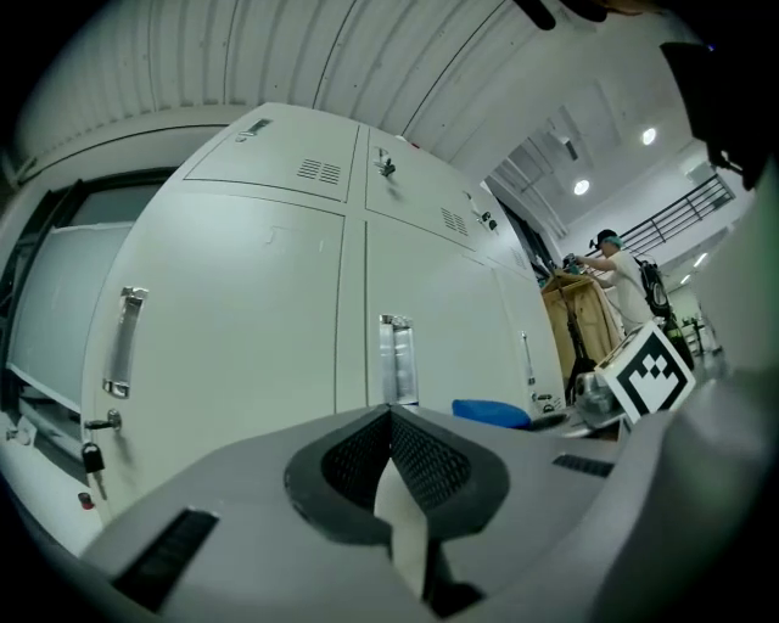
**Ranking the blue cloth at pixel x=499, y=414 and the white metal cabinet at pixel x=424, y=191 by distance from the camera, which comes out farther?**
the white metal cabinet

